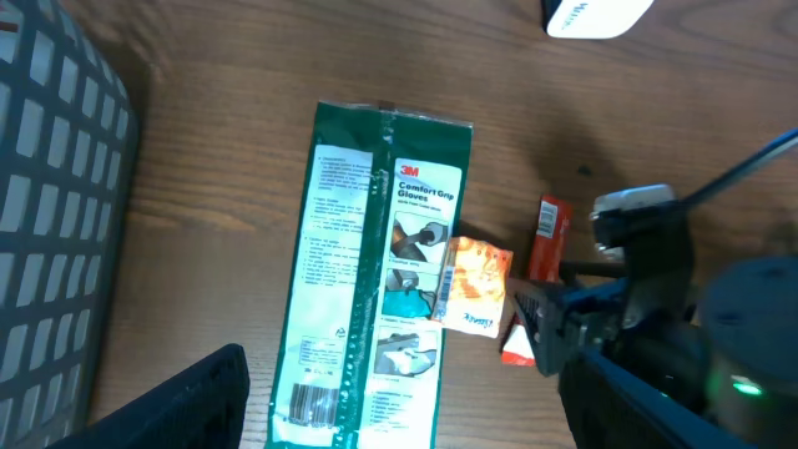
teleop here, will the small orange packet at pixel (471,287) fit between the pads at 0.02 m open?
nope
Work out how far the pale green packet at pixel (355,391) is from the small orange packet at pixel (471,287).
0.124 m
